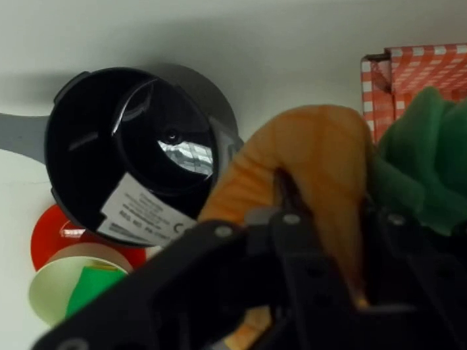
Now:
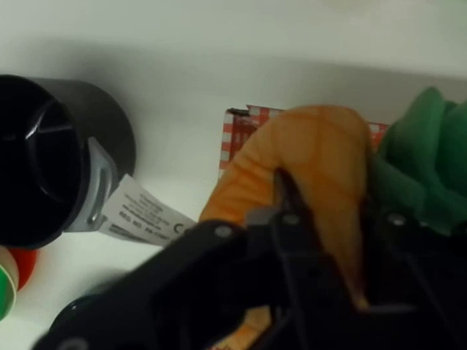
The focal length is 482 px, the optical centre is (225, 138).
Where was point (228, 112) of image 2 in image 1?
[364, 60]
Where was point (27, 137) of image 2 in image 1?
[113, 132]
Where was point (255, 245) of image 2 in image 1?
on the gripper
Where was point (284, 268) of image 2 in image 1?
on the gripper
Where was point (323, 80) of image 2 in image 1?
[421, 14]
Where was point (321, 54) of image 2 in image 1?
out of view
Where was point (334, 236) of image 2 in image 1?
on the gripper
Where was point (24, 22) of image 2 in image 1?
[84, 13]
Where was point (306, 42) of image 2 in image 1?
out of view
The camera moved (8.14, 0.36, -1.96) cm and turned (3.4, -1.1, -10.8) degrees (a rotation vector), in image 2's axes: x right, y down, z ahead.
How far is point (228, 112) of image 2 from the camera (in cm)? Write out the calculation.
In image 1: (364, 60)
Lens distortion: small
Corrected for the turn = (364, 60) rotated by (-3.4, 1.1, 10.8) degrees = (383, 117)
Disparity in x = 383 - 228 = 155 px
Pixels from centre = 383 - 225 = 158 px
Depth = (focal length · move right - pixels from centre · move ahead) / disparity = (482 · 8.14 - 158 · (-1.96)) / 155 = (3923.48 - (-309.68)) / 155 = 4233.16 / 155 = 27.3 cm
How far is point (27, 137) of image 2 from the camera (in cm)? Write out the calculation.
In image 1: (113, 132)
Lens distortion: small
Corrected for the turn = (113, 132) rotated by (-3.4, 1.1, 10.8) degrees = (123, 140)
Disparity in x = 123 - 27 = 96 px
Pixels from centre = 123 - 225 = -102 px
Depth = (focal length · move right - pixels from centre · move ahead) / disparity = (482 · 8.14 - (-102) · (-1.96)) / 96 = (3923.48 - 199.92) / 96 = 3723.56 / 96 = 38.8 cm
